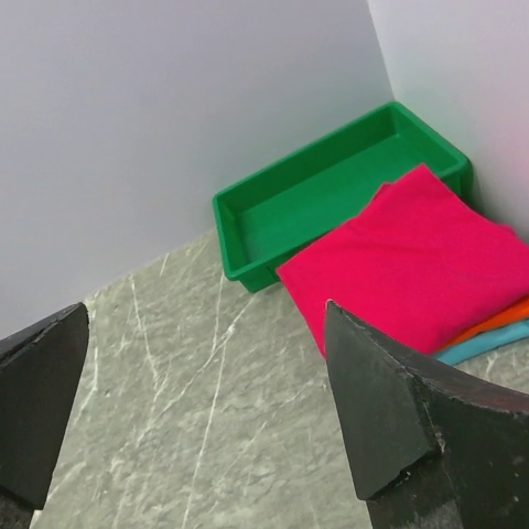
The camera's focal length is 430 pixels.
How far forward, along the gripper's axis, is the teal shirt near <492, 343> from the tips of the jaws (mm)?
approx. 145 millimetres

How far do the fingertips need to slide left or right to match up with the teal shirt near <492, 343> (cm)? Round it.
right by 29 centimetres

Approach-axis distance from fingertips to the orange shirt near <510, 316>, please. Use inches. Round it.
approx. 6 inches

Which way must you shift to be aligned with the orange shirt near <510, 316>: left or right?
right

